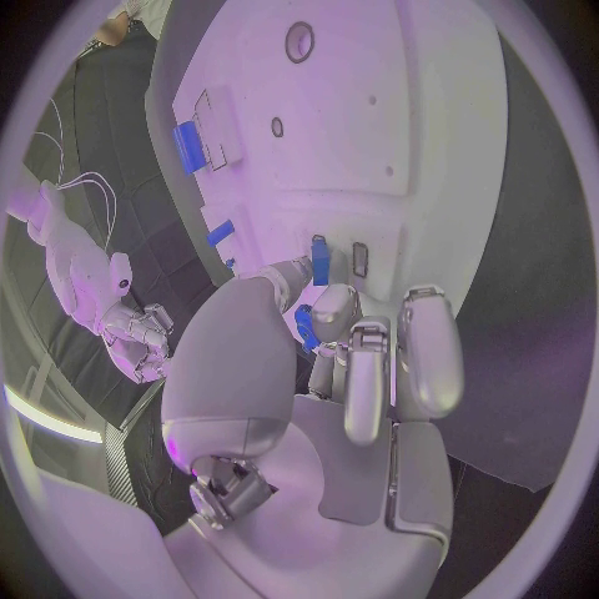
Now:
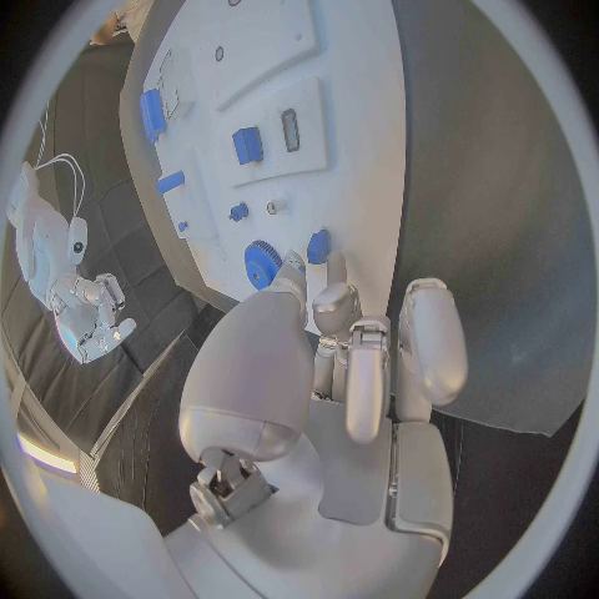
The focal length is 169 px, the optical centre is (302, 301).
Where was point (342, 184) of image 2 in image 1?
[398, 309]
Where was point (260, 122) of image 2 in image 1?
[328, 229]
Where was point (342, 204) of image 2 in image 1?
[395, 320]
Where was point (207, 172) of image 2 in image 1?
[260, 231]
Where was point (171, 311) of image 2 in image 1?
[203, 298]
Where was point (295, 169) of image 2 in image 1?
[359, 285]
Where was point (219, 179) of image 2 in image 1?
[273, 243]
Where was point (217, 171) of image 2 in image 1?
[272, 237]
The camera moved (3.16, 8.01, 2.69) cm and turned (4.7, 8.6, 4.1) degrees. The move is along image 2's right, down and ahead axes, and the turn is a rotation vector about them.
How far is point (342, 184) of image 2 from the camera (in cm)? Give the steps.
Match in image 1: (398, 309)
Lens distortion: too large to triangulate
Estimated depth ≈ 11.0 cm
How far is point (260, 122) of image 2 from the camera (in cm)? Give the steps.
Match in image 1: (328, 229)
Lens distortion: too large to triangulate
Estimated depth ≈ 10.5 cm
